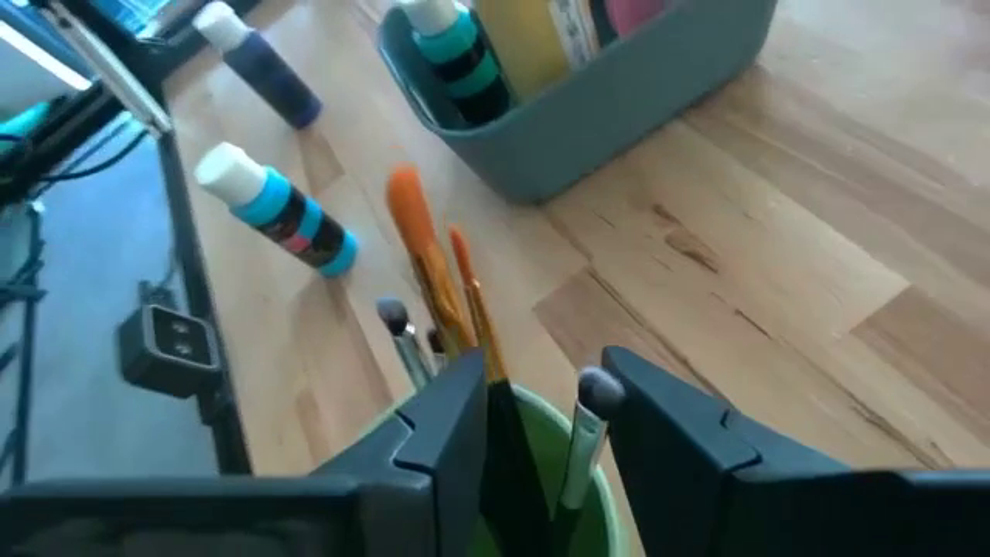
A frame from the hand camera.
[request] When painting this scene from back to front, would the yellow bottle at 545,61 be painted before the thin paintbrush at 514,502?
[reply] yes
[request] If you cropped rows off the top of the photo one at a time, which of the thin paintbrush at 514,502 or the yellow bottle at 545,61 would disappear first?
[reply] the yellow bottle
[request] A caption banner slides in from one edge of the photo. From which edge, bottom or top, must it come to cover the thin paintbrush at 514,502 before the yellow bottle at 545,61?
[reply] bottom
